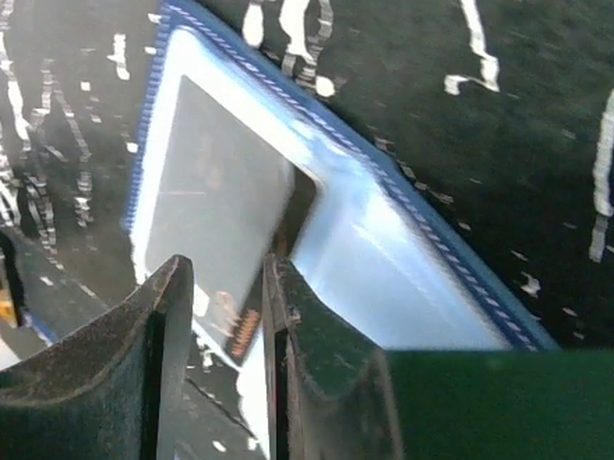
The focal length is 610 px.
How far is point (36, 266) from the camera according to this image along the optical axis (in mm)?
343

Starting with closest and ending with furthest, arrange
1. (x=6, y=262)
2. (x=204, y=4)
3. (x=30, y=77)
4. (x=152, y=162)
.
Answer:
(x=204, y=4), (x=152, y=162), (x=30, y=77), (x=6, y=262)

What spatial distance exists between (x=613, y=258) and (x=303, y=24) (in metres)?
0.085

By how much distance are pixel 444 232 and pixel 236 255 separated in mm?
67

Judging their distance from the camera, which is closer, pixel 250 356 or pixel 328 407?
pixel 328 407

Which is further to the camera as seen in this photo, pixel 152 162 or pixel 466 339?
pixel 152 162

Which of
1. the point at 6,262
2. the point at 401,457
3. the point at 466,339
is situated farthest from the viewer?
the point at 6,262

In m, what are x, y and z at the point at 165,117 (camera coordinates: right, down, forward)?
(-0.042, -0.033, 0.175)

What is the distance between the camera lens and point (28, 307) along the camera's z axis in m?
0.382

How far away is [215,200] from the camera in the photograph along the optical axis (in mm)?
174

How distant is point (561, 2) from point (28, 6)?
0.209 meters

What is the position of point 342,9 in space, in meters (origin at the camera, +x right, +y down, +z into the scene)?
(0.008, -0.051, 0.138)

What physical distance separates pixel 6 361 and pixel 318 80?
42.1 cm

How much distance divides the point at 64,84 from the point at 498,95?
183mm

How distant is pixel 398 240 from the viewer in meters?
0.138

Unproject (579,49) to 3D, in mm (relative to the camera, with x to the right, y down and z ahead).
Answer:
(48, -32, 109)

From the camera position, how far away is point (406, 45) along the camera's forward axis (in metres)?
0.131

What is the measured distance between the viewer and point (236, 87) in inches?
6.02

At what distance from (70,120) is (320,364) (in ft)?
0.671

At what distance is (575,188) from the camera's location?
120 mm

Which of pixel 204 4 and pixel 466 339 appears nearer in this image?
pixel 466 339

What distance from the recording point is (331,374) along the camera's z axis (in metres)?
0.076

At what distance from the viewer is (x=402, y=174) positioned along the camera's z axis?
144mm
